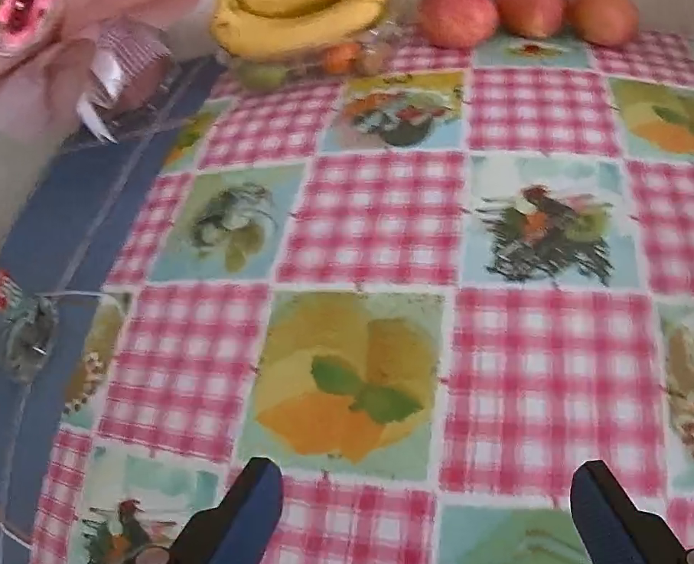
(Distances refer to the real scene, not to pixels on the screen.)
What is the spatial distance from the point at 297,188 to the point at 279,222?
34 mm

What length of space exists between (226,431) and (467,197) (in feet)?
0.732

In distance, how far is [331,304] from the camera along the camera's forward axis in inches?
11.71

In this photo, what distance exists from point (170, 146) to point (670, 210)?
18.23 inches

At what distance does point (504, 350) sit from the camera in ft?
0.823

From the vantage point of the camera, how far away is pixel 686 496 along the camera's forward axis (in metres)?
0.176

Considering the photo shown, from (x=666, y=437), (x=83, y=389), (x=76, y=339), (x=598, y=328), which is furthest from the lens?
(x=76, y=339)

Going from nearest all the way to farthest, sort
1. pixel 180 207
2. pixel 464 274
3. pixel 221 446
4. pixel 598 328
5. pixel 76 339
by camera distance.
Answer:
pixel 598 328 < pixel 221 446 < pixel 464 274 < pixel 76 339 < pixel 180 207

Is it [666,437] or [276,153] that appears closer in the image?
[666,437]

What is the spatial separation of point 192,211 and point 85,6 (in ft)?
0.872

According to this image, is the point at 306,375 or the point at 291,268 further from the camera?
the point at 291,268

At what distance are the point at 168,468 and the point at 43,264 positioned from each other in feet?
0.978

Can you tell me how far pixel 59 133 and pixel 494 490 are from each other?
0.713 meters

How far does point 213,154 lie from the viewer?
42.4 centimetres

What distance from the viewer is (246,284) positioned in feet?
1.067

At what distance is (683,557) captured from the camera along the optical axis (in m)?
0.056

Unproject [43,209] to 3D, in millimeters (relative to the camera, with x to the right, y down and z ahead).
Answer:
(-380, -100, 491)

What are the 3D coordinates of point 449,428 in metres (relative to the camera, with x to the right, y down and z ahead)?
(0.053, 0.077, 0.235)

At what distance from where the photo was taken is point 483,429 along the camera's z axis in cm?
22.9

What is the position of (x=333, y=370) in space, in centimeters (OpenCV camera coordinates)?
(-0.8, 5.1, 27.2)

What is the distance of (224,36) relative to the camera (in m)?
0.415

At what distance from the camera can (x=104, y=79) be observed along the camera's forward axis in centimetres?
41.1

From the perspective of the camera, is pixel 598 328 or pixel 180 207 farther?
pixel 180 207
